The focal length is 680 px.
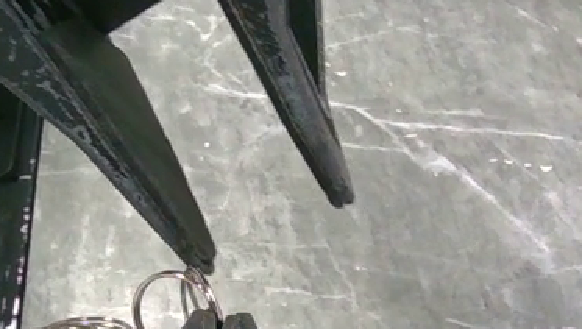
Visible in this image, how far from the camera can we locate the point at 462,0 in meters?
0.491

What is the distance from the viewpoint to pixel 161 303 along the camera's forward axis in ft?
1.285

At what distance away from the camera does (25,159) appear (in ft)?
1.494

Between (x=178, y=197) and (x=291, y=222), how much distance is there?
253 mm

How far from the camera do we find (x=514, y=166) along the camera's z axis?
1.366 ft

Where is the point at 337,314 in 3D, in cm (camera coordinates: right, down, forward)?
(2.6, 8.5, 37.7)

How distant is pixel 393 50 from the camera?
1.557 feet

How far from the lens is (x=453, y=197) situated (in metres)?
0.409

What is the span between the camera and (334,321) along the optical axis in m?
0.375

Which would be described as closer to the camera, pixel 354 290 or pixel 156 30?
pixel 354 290

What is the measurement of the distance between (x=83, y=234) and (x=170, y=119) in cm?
9.9

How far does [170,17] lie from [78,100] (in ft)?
1.263

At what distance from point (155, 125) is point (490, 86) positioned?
320mm

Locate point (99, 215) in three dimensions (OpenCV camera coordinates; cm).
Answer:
(-12.4, 3.3, 42.9)

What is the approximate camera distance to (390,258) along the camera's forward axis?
0.392 m

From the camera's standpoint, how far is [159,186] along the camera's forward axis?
0.504ft

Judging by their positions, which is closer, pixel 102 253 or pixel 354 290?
pixel 354 290

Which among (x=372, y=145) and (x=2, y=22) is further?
(x=372, y=145)

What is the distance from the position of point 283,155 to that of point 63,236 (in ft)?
0.493

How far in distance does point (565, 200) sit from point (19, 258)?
0.334 meters

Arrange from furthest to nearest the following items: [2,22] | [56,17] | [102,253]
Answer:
[102,253], [56,17], [2,22]

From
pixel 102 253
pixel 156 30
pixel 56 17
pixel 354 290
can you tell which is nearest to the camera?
pixel 56 17

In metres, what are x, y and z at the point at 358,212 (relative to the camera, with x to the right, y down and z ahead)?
(0.040, 0.030, 0.410)
